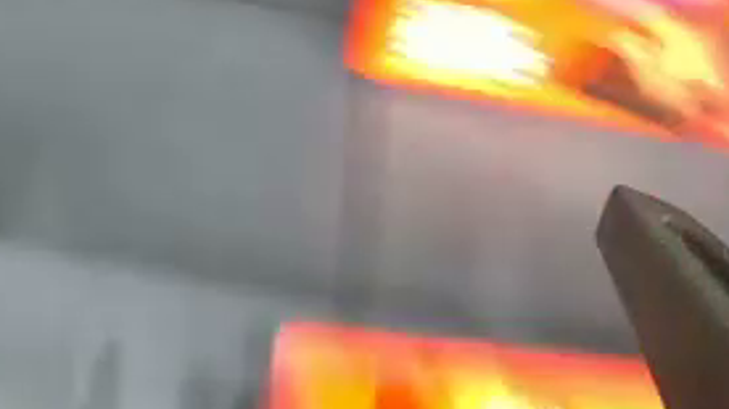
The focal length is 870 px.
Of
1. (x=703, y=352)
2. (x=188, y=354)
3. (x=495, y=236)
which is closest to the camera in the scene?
(x=703, y=352)

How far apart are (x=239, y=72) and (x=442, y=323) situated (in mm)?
146

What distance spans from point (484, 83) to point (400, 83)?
3.8cm

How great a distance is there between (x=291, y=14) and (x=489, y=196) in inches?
5.15

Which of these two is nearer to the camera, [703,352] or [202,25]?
[703,352]

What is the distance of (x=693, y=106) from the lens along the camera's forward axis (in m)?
0.42

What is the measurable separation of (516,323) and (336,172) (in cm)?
9.5

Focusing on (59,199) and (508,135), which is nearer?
(59,199)

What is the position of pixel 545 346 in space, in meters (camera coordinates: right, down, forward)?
(0.067, 0.054, 0.342)

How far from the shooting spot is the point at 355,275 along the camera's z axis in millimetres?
341

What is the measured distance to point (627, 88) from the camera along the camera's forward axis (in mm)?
419

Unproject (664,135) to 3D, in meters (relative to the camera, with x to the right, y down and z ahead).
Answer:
(0.136, -0.031, 0.433)

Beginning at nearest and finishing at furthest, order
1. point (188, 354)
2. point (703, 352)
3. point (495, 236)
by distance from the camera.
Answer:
point (703, 352) < point (188, 354) < point (495, 236)

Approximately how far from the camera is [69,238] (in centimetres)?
32.0

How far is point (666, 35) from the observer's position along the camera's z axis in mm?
400

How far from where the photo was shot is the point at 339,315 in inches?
12.94

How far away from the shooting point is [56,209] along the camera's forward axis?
32.6 cm

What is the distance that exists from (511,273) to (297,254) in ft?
0.28

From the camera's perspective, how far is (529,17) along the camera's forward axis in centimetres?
39.1

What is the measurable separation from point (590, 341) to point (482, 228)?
0.201 feet

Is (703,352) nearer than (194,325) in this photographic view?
Yes

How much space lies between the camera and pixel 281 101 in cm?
38.8

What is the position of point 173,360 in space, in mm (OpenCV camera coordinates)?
(-68, 56, 300)
